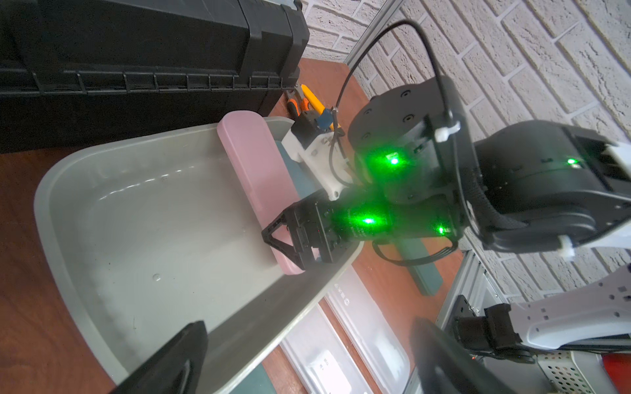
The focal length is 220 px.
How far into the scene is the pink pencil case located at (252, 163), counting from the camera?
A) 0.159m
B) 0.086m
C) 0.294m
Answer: C)
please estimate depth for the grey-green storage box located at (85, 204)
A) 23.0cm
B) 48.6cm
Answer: A)
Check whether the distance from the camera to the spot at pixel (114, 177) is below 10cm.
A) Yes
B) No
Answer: B)
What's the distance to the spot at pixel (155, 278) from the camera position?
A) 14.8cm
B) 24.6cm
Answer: B)
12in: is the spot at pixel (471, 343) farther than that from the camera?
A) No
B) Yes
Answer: B)
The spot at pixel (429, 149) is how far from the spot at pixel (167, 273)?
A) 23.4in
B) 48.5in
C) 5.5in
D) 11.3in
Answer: D)
